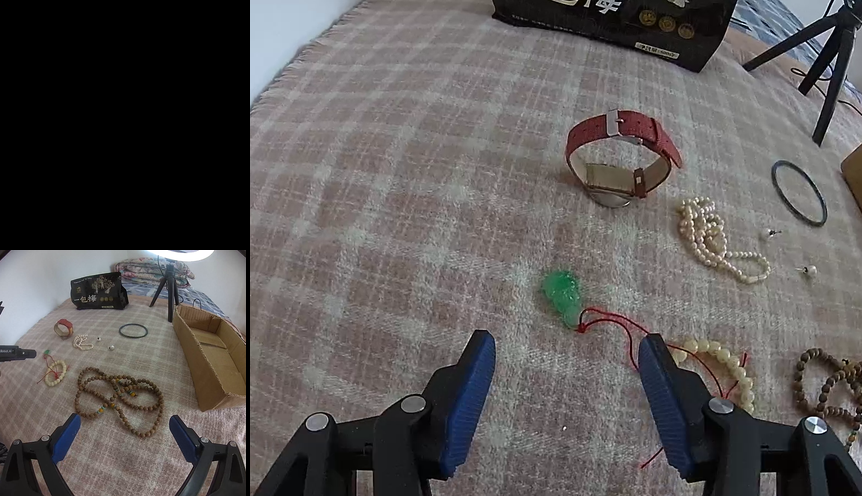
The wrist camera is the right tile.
Of the green pendant at (561, 293) and the surface at (720, 88), which has the smaller depth?
the green pendant at (561, 293)
What is the depth value of the red-strapped watch at (620, 160)?
216 mm
Can you measure the surface at (415, 193) to the surface at (580, 445)?
158 mm
Of the two, the surface at (580, 445) and the surface at (648, 221), which is closest to the camera?
the surface at (580, 445)
Where along the depth axis is the pink plaid blanket at (343, 182), counting from the camera?
176 mm
